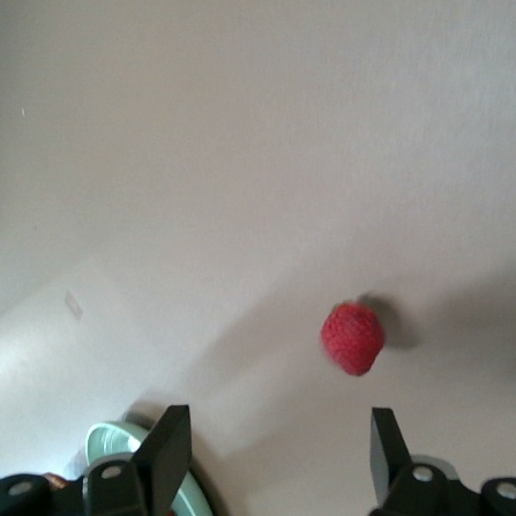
For my lab report, what is the width of the strawberry at x=351, y=335?
a: 4.7 cm
b: 1.3 cm
c: 2.0 cm
d: 3.1 cm
d
